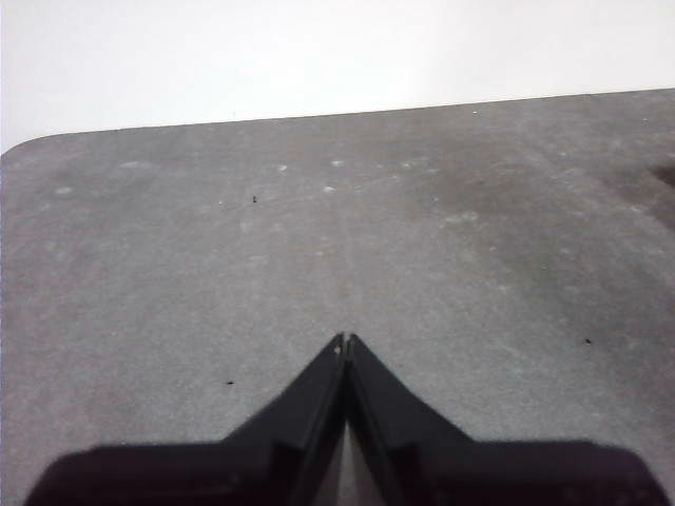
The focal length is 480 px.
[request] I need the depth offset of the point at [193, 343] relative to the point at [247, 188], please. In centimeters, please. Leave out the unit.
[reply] -19.7
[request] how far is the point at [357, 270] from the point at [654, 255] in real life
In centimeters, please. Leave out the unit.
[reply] 22.7
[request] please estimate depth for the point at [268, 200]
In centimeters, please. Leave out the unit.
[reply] 47.8
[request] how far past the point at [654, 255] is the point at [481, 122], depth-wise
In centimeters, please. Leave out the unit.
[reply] 28.0
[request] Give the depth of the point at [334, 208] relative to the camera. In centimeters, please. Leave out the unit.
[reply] 45.9
